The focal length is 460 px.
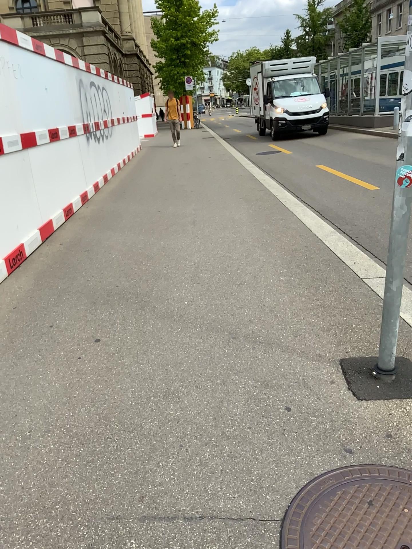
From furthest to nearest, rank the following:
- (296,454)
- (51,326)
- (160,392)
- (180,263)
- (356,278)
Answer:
(180,263), (356,278), (51,326), (160,392), (296,454)

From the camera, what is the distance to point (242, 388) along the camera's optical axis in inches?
89.1

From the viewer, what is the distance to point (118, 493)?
168cm

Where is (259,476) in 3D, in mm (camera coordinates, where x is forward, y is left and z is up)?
(1737, -200, -768)

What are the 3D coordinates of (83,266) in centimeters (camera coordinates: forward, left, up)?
(411, 110, 6)

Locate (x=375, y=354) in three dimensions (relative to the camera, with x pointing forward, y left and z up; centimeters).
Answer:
(253, -93, -44)

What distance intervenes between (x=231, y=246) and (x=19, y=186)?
2.17 metres

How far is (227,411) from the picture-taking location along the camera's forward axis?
2098 mm

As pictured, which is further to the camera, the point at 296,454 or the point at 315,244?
the point at 315,244

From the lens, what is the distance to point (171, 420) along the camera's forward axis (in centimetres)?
206

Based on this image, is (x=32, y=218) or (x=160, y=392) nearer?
(x=160, y=392)

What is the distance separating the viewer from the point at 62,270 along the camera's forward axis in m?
4.03

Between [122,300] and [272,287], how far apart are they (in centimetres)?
112

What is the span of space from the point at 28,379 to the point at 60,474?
0.76m

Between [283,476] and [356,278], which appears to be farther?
[356,278]

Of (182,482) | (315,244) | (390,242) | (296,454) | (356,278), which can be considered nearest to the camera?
(182,482)

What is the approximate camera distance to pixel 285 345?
263cm

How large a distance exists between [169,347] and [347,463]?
3.95 ft

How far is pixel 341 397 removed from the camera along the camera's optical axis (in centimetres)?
216

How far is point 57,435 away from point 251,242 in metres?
2.98

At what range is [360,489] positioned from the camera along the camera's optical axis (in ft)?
5.46

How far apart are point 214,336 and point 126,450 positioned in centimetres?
101

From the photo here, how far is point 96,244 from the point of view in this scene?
4.71m
